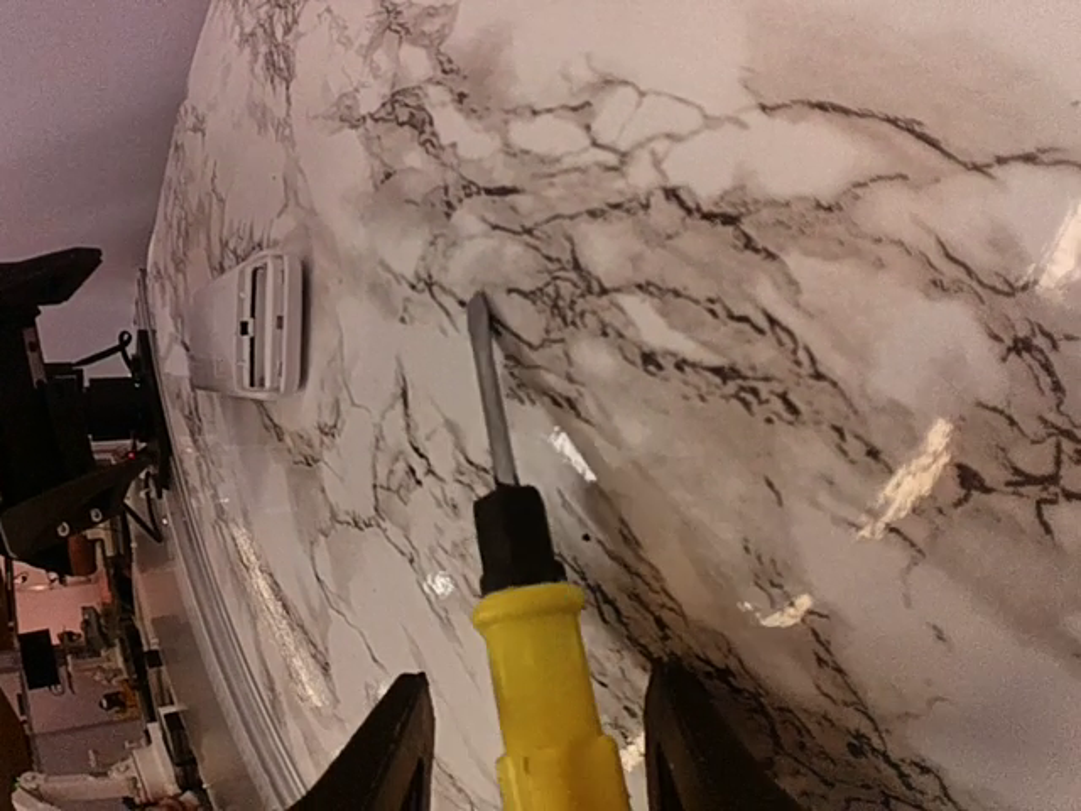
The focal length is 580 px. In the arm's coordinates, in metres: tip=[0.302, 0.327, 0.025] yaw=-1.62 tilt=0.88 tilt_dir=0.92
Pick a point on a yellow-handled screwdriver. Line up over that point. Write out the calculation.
Yellow-handled screwdriver: at (558, 764)
Spot straight below the gripper: (602, 661)
Offset right in the image ≈ 0.017 m, after correcting for the viewing angle (in raw pixels, the point is left of the landing spot)
Offset up in the image ≈ 0.001 m
Image right, in the arm's axes = (cos(yaw), sin(yaw)) = (cos(-1.62), sin(-1.62)) = (-0.049, -0.999)
Image up, in the arm's axes = (-sin(yaw), cos(yaw)) = (0.999, -0.049)
Move = offset right · image right + offset up · image up = 0.017 · (-0.049, -0.999) + 0.001 · (0.999, -0.049) = (0.000, -0.017) m
Goal = tip + move = (0.302, 0.327) + (0.000, -0.017) = (0.302, 0.310) m
Length of the move = √(0.000² + (-0.017)²) = 0.017 m
Lined up already (within 0.02 m)? 0.017 < 0.02, so yes
